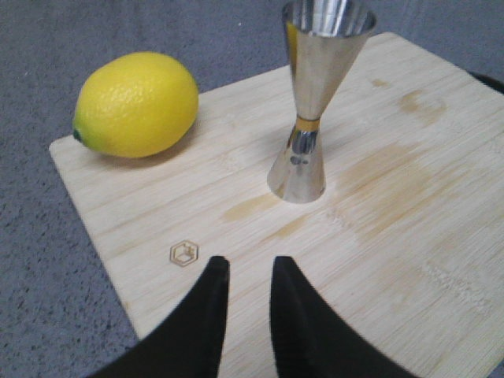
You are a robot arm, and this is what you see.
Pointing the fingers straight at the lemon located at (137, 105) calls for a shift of 6.8 centimeters to the left and 2.7 centimeters up.
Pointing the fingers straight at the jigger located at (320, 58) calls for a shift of 3.4 centimeters to the right and 5.8 centimeters up.
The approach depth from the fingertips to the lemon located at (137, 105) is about 14.1 centimeters.
